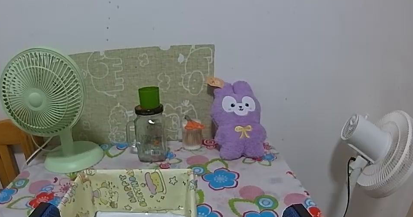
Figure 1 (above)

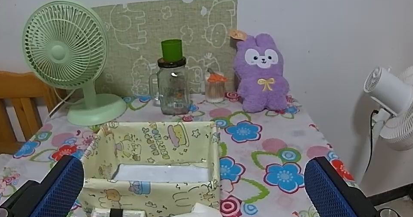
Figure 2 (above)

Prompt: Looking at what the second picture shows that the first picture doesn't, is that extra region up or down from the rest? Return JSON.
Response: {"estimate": "down"}

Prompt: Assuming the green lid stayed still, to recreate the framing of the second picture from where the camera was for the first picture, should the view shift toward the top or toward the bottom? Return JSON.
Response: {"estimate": "toward the bottom"}

